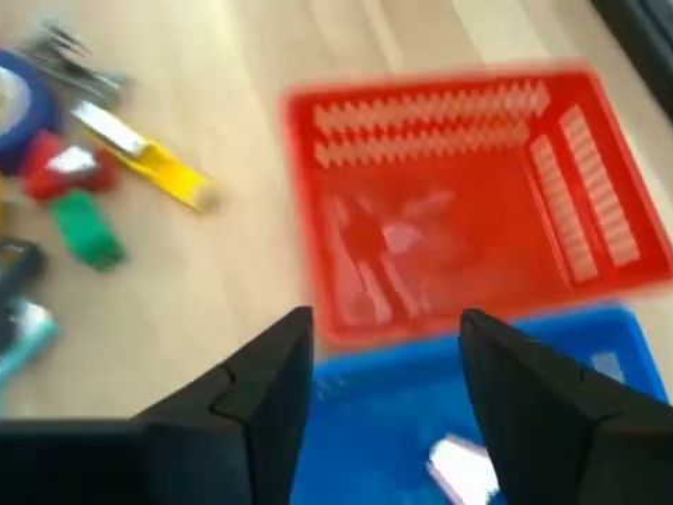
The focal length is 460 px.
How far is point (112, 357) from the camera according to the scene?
21.0cm

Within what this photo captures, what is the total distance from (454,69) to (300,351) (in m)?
0.249

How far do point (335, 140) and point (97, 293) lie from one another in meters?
0.137

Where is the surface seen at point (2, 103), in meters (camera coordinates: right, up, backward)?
(-0.176, 0.079, -0.241)

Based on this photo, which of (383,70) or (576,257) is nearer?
(576,257)

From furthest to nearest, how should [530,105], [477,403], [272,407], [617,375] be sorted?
[530,105], [617,375], [477,403], [272,407]

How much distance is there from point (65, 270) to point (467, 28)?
275mm

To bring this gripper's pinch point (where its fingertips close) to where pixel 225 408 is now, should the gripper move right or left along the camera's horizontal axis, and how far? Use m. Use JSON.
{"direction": "left", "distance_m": 0.028}

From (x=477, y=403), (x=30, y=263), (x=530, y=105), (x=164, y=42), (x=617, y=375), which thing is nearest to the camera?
(x=477, y=403)

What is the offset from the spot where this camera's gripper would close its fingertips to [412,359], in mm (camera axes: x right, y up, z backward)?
(15, -22, -60)

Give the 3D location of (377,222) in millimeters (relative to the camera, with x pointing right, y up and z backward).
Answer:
(22, 16, -241)

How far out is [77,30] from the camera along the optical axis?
0.267 m

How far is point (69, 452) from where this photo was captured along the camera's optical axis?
33 mm

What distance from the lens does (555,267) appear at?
240 millimetres

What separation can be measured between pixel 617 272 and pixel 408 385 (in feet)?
0.365

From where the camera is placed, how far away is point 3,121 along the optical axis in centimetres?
21.9

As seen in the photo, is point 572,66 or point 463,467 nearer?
point 463,467

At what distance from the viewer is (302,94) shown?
0.643ft

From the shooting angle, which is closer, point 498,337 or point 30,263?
point 498,337

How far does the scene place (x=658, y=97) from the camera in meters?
0.285

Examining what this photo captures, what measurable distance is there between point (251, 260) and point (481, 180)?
0.135 m

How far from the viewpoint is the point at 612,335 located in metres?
0.184

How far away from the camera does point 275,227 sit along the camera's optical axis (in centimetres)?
23.7

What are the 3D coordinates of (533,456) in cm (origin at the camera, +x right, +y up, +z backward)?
(3.2, -3.3, -7.2)

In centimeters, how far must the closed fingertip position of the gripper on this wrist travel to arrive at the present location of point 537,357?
3.8

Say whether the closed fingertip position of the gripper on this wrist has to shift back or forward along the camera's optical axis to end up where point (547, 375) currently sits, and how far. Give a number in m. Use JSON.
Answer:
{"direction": "back", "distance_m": 0.039}

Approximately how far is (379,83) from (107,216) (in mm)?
150
